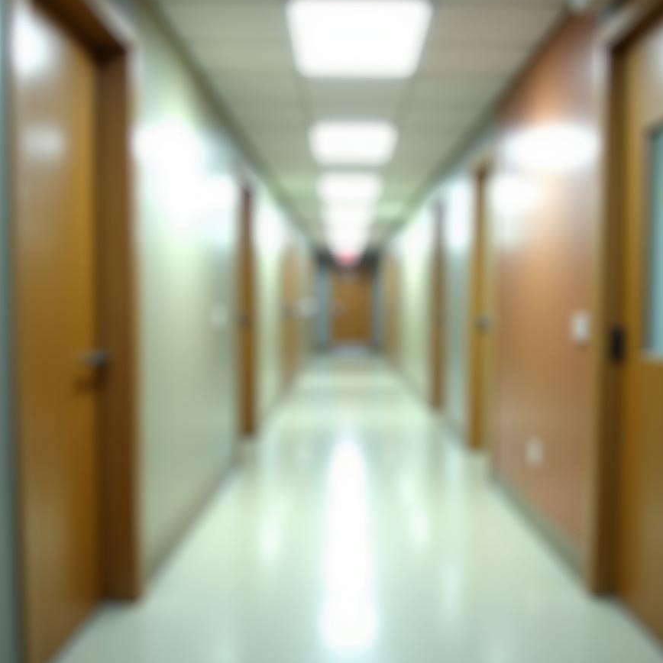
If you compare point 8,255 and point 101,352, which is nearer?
point 8,255

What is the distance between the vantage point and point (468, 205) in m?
5.54

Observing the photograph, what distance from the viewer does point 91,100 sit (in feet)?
8.60

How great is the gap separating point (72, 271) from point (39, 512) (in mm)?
852

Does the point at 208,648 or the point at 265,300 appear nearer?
the point at 208,648

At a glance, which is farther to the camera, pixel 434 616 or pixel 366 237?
pixel 366 237

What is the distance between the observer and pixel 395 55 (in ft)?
12.2

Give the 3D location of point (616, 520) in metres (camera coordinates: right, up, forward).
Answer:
(1.18, -0.78, 2.70)

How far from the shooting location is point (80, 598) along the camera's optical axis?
2.49m

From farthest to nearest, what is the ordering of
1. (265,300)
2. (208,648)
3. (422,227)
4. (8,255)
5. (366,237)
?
(366,237) → (422,227) → (265,300) → (208,648) → (8,255)

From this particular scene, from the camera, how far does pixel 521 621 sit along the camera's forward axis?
2.53 metres

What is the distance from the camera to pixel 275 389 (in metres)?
8.03

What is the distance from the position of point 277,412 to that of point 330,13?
5221 mm

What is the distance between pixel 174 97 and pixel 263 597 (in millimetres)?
2443

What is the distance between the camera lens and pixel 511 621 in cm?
252

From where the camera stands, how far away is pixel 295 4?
122 inches

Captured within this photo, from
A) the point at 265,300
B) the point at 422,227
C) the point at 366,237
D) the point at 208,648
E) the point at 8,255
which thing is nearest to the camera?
the point at 8,255

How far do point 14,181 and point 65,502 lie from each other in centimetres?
118

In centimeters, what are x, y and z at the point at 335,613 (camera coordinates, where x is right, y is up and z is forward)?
(2, -111, 259)

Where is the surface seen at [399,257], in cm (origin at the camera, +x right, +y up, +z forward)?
(120, 129, 1165)

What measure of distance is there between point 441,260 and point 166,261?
4762mm

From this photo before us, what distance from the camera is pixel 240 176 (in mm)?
5420

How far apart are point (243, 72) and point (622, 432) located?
2893 millimetres
